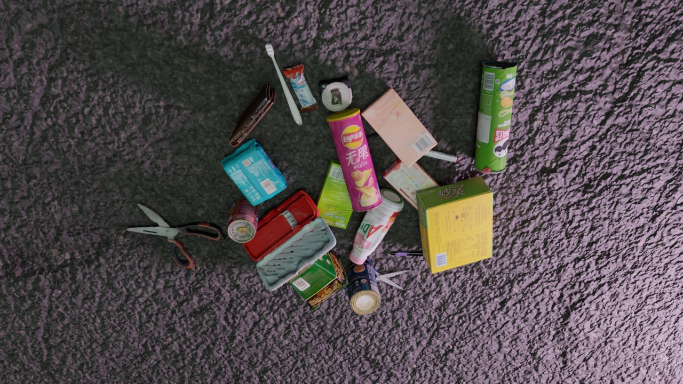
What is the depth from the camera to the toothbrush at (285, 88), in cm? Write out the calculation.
Opposite edges: (266, 43), (300, 125)
Actual size parallel to the image plane ≈ 18.0 cm
Size in the image = √((300 − 266)² + (125 − 43)²) = 89 px
Focal length ≈ 490 px
Distance = focal length × actual size ÷ size in the image = 490 × 18.0 ÷ 89 = 99.1 cm
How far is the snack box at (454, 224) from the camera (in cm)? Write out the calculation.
Opposite edges: (454, 182), (454, 267)
Actual size parallel to the image plane ≈ 19.9 cm
Size in the image = 267 − 182 = 85 px
Distance = focal length × actual size ÷ size in the image = 490 × 19.9 ÷ 85 = 114.7 cm
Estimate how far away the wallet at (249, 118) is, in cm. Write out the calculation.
Opposite edges: (273, 88), (229, 144)
Actual size parallel to the image plane ≈ 14.3 cm
Size in the image = √((273 − 229)² + (144 − 88)²) = 71 px
Distance = focal length × actual size ÷ size in the image = 490 × 14.3 ÷ 71 = 98.7 cm
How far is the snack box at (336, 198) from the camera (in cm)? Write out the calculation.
Opposite edges: (337, 161), (320, 216)
Actual size parallel to the image plane ≈ 13.4 cm
Size in the image = √((337 − 320)² + (216 − 161)²) = 58 px
Distance = focal length × actual size ÷ size in the image = 490 × 13.4 ÷ 58 = 113.2 cm
